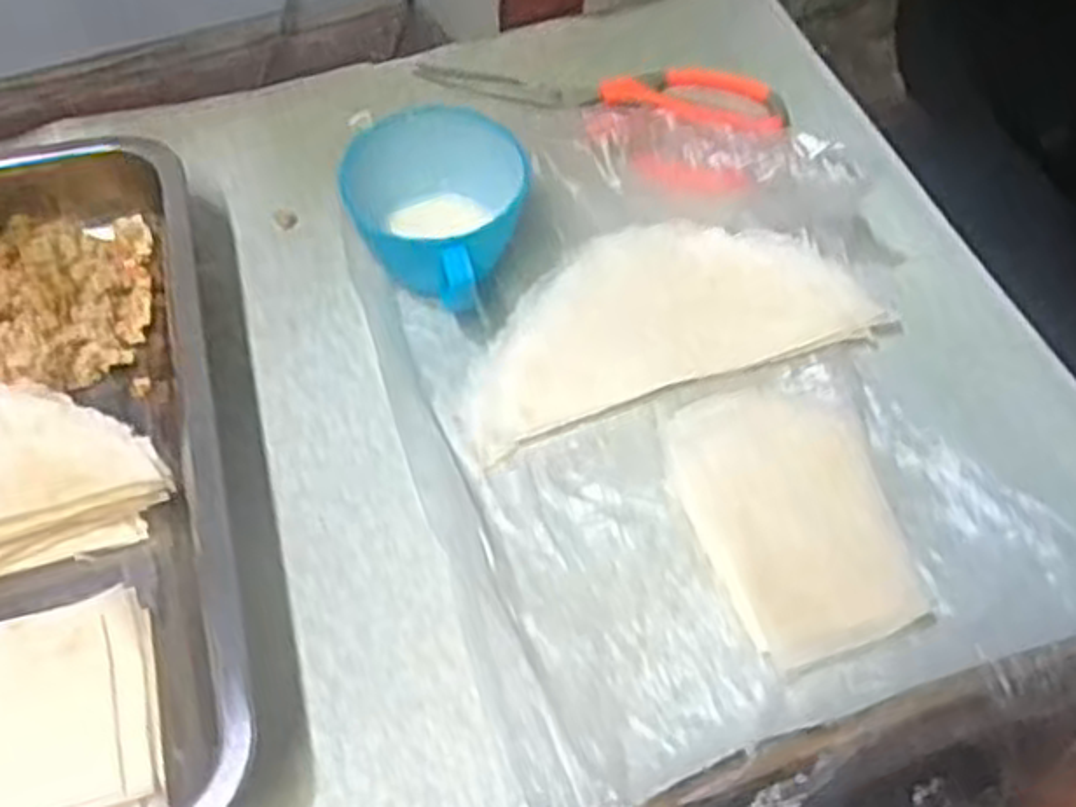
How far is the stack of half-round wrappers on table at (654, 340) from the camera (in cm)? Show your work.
Edges: (468, 418), (856, 278)
Physical size ≈ 19.6 cm
Size in pixels = sqrt((856 - 468)^2 + (418 - 278)^2) = 412 px
Focal length ≈ 1130 px
Depth = focal length * physical size / size in pixels = 1130 * 19.6 / 412 = 53.8 cm
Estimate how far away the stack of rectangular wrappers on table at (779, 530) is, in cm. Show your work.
Edges: (738, 391), (842, 654)
Physical size ≈ 12.0 cm
Size in pixels = sqrt((842 - 738)^2 + (654 - 391)^2) = 283 px
Depth = focal length * physical size / size in pixels = 1130 * 12.0 / 283 = 47.9 cm
